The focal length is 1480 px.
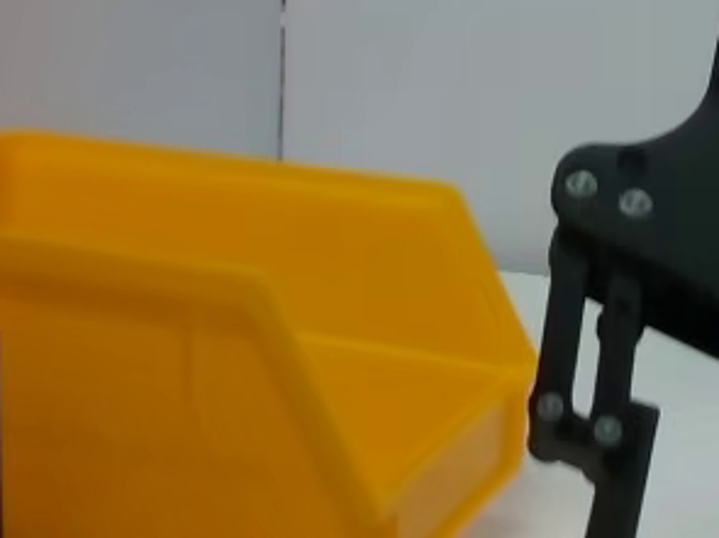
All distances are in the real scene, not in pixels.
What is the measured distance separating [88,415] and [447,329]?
13.7 cm

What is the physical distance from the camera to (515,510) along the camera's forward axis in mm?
549

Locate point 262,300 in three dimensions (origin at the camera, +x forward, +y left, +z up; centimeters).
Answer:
(39.0, 2.5, -0.8)

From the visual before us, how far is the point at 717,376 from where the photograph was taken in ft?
2.309

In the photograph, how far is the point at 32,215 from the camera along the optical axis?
574 millimetres

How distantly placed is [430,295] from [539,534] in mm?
95

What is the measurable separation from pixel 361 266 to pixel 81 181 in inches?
4.55

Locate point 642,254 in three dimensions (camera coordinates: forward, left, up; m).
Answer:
(0.244, -0.047, 0.002)

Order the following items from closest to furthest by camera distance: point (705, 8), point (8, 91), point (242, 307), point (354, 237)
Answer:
point (242, 307)
point (354, 237)
point (8, 91)
point (705, 8)

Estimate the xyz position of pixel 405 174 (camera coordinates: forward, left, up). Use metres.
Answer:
(0.924, -0.029, 0.059)

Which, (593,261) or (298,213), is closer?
(593,261)

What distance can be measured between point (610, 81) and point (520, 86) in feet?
0.181

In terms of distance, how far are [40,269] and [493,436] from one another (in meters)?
0.158

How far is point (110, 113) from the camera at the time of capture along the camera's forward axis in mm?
769

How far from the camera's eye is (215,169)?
54.3cm

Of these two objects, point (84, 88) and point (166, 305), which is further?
point (84, 88)

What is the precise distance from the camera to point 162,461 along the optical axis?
424mm

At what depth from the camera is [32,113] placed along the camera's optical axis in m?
0.710

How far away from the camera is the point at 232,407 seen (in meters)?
0.408

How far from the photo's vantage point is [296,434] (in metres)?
0.400

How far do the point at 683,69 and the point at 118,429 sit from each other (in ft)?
1.705

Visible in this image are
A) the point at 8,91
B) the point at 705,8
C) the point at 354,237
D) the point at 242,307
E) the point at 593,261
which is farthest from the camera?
the point at 705,8
